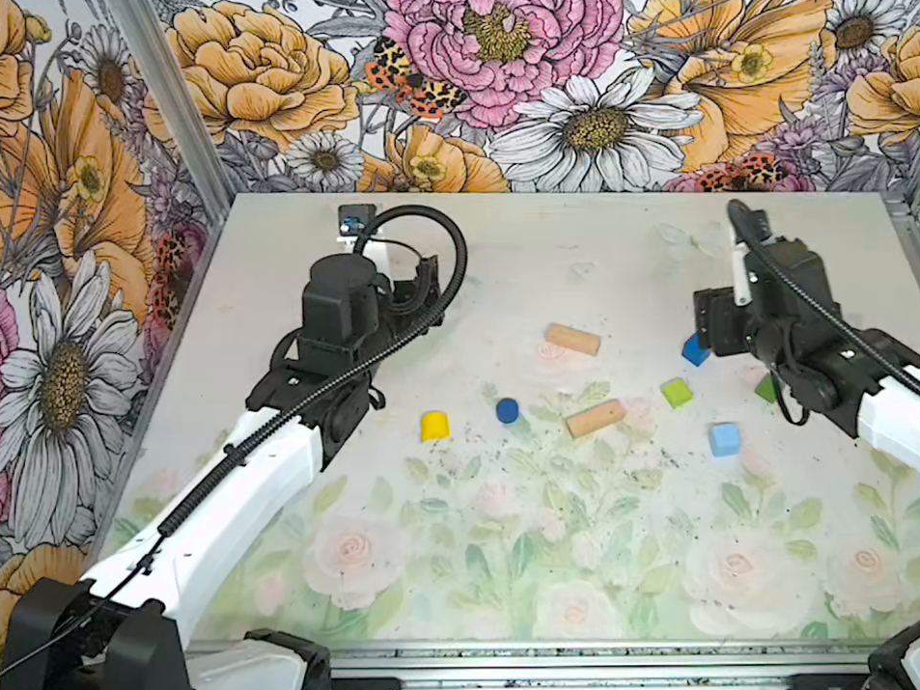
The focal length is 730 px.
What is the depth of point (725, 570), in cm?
85.4
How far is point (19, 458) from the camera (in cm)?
78.3
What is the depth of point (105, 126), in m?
0.938
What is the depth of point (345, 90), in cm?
109.7
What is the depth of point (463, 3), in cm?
99.8
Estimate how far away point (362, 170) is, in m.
1.220
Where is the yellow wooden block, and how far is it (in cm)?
(434, 425), 96.0 cm
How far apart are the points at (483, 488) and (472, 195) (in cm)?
51.2
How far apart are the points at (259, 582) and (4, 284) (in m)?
0.424
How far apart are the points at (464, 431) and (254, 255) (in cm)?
45.5
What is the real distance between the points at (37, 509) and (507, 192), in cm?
77.4
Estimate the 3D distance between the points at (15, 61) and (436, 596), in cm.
73.8
